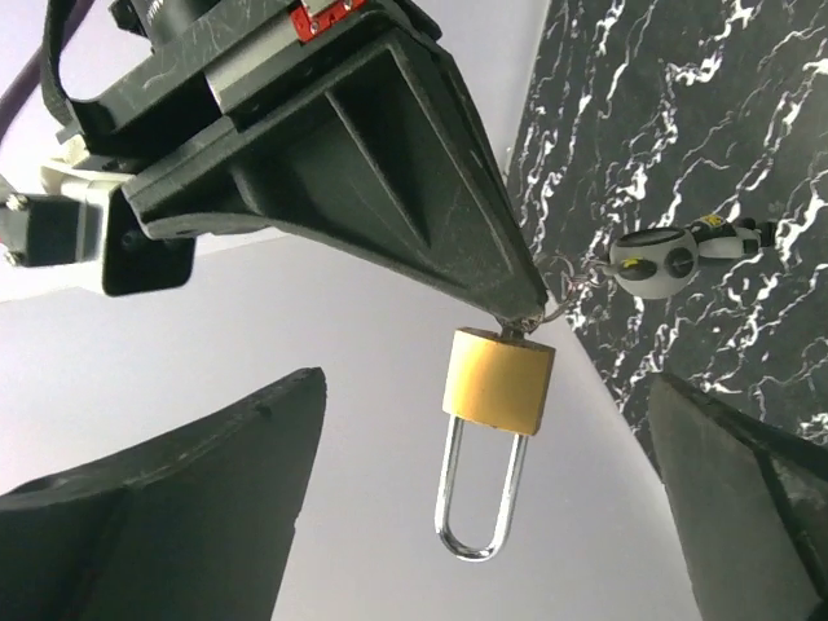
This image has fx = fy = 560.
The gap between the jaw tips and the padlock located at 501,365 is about 1.0 centimetres.
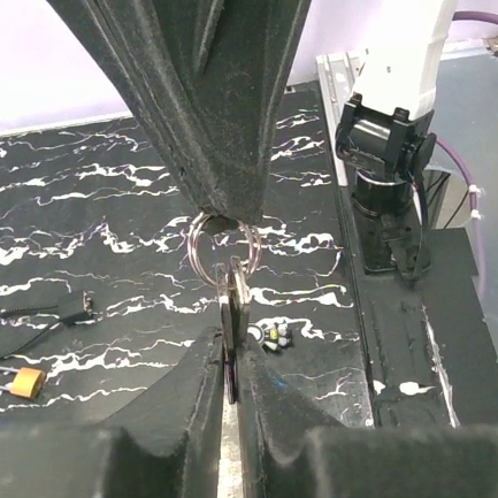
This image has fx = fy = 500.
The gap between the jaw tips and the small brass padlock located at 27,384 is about 43.2 centimetres.
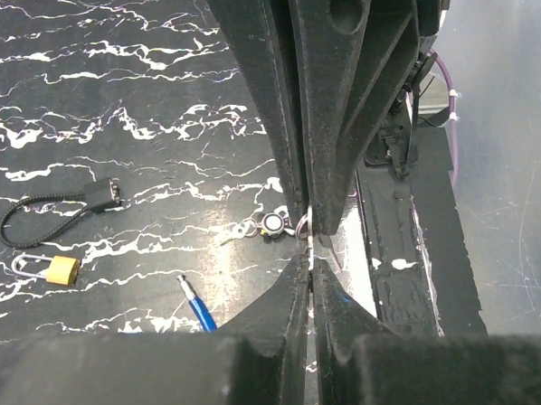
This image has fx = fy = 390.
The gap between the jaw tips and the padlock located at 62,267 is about 40.0 centimetres.
